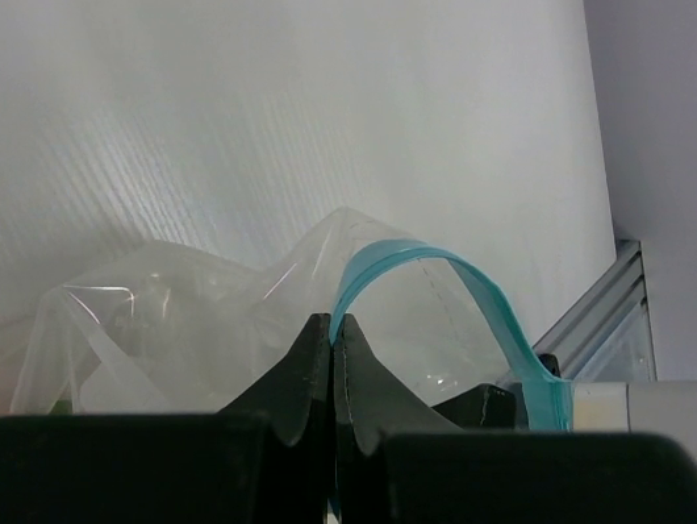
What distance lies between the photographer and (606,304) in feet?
1.778

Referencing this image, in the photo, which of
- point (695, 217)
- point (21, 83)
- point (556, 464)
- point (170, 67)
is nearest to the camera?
point (556, 464)

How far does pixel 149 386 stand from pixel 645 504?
0.753ft

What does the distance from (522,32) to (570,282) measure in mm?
228

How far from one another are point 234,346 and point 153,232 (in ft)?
0.230

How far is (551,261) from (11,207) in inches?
16.22

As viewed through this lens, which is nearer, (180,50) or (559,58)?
(180,50)

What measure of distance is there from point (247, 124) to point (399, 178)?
0.111 m

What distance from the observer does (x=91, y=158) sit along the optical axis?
0.681 feet

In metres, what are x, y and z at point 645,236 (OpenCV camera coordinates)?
(0.328, -0.028, 0.577)

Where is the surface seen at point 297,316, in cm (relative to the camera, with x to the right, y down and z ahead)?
(-2.8, 3.0, 27.9)

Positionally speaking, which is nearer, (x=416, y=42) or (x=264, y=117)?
(x=264, y=117)

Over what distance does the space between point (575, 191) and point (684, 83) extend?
0.142 metres

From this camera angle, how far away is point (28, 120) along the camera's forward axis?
0.191 metres

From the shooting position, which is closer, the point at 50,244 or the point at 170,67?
the point at 50,244

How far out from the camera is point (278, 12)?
25.8 centimetres

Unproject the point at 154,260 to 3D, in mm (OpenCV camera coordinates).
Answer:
(-88, -1, 229)

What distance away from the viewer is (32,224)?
0.641 ft

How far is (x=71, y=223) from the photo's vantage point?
0.205 m

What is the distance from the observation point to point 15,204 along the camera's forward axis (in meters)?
0.191

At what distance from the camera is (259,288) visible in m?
0.265

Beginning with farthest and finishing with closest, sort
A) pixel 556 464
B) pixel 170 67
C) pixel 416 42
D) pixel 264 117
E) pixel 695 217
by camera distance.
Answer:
pixel 695 217 > pixel 416 42 > pixel 264 117 > pixel 170 67 > pixel 556 464

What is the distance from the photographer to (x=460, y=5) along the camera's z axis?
1.154ft
